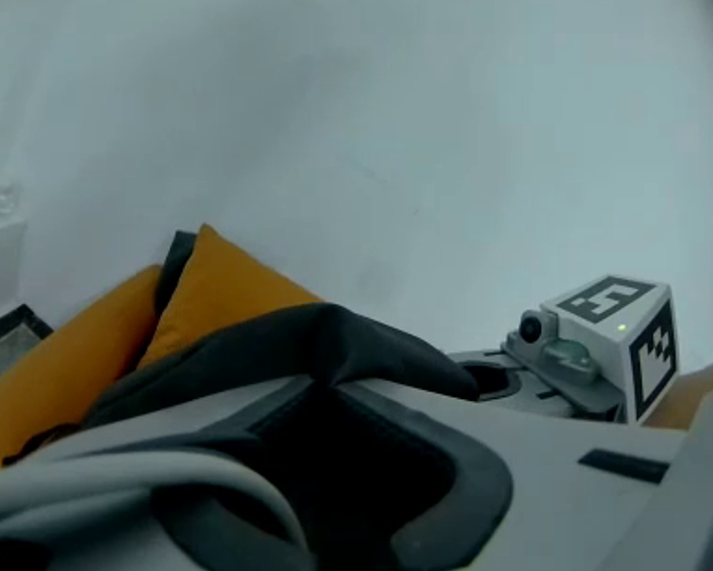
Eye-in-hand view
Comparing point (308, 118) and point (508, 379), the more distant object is point (308, 118).
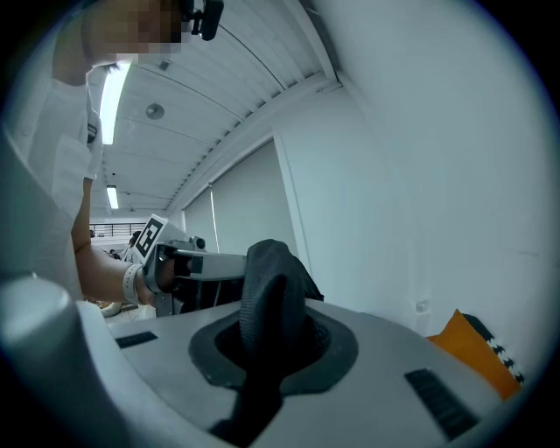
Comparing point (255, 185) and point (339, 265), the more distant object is point (255, 185).
